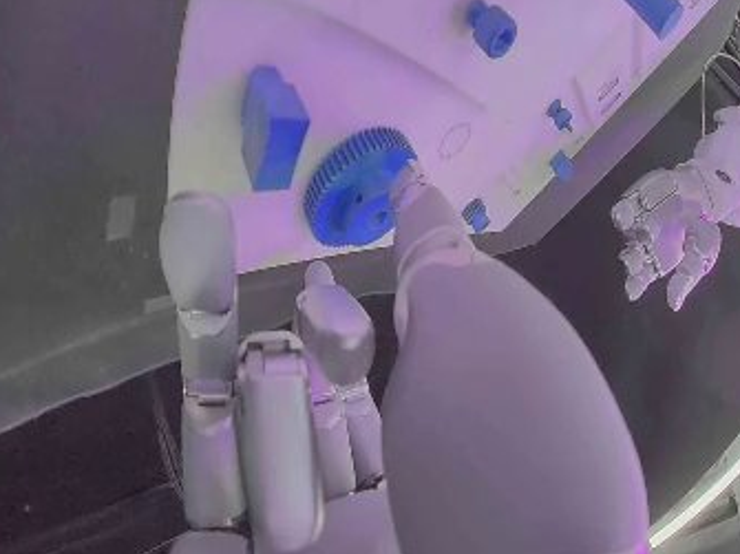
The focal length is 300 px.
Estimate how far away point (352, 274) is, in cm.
24.3
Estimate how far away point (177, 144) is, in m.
0.073
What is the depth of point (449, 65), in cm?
10.1
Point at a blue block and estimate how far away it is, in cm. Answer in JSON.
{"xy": [275, 122], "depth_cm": 6.5}
